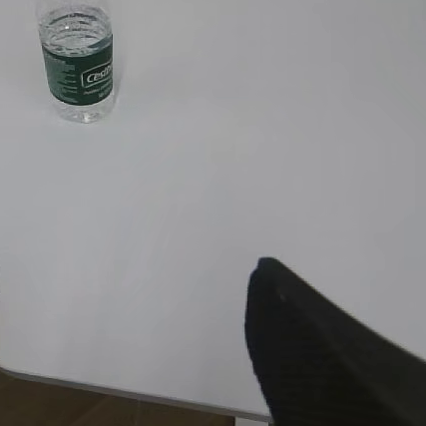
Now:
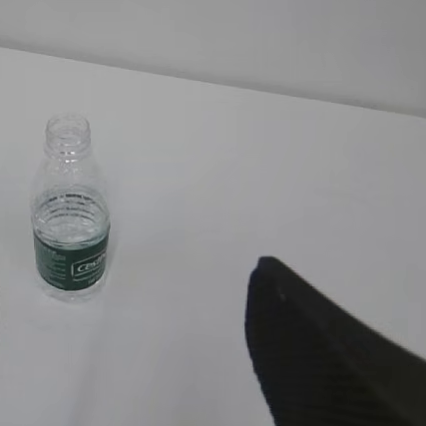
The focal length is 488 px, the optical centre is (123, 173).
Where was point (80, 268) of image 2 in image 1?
[89, 79]
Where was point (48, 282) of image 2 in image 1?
[60, 99]
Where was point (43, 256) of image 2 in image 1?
[53, 71]
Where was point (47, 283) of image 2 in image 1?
[59, 101]
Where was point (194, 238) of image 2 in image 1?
[193, 65]
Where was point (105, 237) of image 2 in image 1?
[110, 45]
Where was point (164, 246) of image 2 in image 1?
[166, 73]
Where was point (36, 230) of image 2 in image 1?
[44, 41]
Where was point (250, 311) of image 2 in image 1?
on the gripper
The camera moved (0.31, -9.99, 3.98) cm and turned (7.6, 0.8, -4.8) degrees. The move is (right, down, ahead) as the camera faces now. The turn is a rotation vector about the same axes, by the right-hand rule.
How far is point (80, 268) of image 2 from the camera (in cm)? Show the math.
Match in image 1: (89, 79)
Lens distortion: small
With the camera's turn undone = (89, 79) rotated by (-7.6, -0.8, 4.8) degrees = (88, 142)
Shift in y = 142 - 268 = -126 px
Pixels from centre = 142 - 173 = -31 px
Depth = (focal length * move down - pixels from centre * move ahead) / shift = (488 * (-9.99) - (-31) * 3.98) / (-126) = (-4875.12 - (-123.38)) / (-126) = -4751.74 / (-126) = 37.7 cm
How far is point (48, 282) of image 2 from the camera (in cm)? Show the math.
Match in image 1: (60, 99)
Lens distortion: small
With the camera's turn undone = (60, 99) rotated by (-7.6, -0.8, 4.8) degrees = (58, 159)
Shift in y = 159 - 282 = -123 px
Pixels from centre = 159 - 173 = -14 px
Depth = (focal length * move down - pixels from centre * move ahead) / shift = (488 * (-9.99) - (-14) * 3.98) / (-123) = (-4875.12 - (-55.72)) / (-123) = -4819.4 / (-123) = 39.2 cm
